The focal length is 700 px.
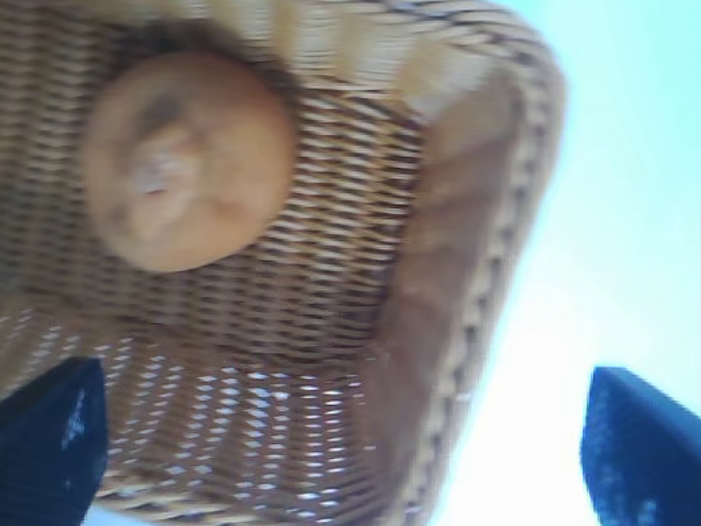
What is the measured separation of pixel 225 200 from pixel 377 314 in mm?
90

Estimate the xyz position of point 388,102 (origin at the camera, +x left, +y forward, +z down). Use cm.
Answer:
(-1.6, 29.2, -6.8)

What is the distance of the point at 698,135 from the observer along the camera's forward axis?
0.983 feet

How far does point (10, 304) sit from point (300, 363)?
12.5 cm

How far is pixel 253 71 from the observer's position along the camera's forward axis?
28.6 centimetres

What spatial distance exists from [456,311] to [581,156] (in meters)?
0.11

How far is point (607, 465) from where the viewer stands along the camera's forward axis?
114 millimetres

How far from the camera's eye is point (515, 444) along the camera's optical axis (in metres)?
0.33

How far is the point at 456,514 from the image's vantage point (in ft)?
1.09

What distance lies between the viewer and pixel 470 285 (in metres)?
0.23

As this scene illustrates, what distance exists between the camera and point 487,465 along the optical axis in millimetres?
328

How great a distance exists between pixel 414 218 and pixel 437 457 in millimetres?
104

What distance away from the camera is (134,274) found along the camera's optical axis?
1.010 feet

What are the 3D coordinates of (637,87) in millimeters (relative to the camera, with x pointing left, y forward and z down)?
(-122, 296, -75)

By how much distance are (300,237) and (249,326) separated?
0.05m

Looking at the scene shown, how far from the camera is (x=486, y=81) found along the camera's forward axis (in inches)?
9.44

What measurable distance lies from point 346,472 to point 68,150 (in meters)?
0.18

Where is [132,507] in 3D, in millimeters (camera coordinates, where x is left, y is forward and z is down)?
(73, 240, 82)
